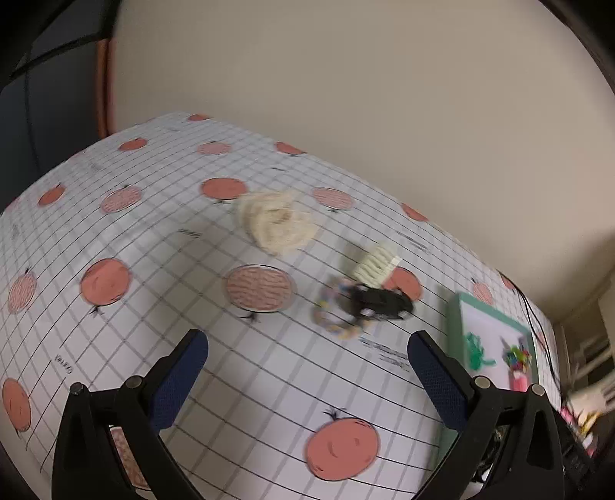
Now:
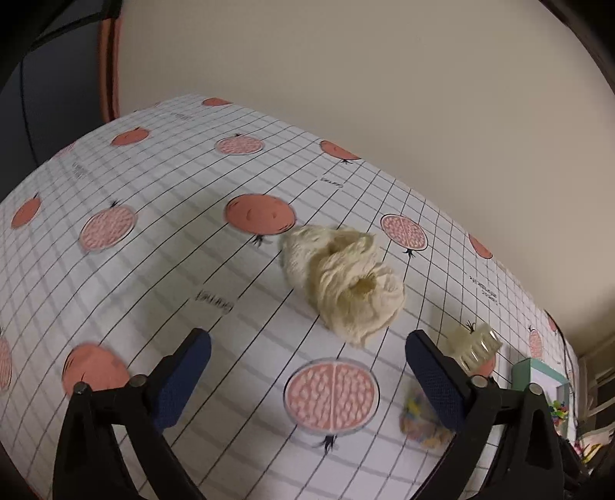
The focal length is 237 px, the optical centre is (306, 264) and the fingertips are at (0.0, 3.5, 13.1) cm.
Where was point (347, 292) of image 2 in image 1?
[268, 222]
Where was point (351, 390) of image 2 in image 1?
[271, 285]
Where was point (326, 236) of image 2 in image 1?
[259, 193]
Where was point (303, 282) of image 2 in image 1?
[243, 220]
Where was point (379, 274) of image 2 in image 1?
[293, 212]
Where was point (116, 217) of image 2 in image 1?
[128, 194]
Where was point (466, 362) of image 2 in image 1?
[367, 270]
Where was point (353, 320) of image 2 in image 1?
[273, 239]
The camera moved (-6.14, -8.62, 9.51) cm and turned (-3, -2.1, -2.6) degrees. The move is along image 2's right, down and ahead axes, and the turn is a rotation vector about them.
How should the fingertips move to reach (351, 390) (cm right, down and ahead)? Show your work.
Same point in image 1: (271, 285)
Lens distortion: too large to triangulate
Depth ≈ 15.6 cm
Right of the camera ≈ 3.3 cm
Down from the camera ≈ 9.4 cm
Offset = (right, down, depth) − fingertips = (3.3, 9.4, 15.6) − (0.0, 3.5, 13.1) = (3.3, 5.9, 2.5) cm
Between the fingers? no
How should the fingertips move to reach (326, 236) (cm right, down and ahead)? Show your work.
Same point in image 1: (259, 193)
Lens distortion: too large to triangulate
Depth ≈ 19.3 cm
Right of the camera = (x − centre x) × depth / focal length = (326 − 306) × 19.3 / 237 = 1.6 cm
Down from the camera = (y − centre y) × depth / focal length = (236 − 264) × 19.3 / 237 = -2.3 cm
Offset = (right, down, depth) − fingertips = (1.6, -2.3, 19.3) − (0.0, 3.5, 13.1) = (1.6, -5.8, 6.2) cm
Between the fingers? no
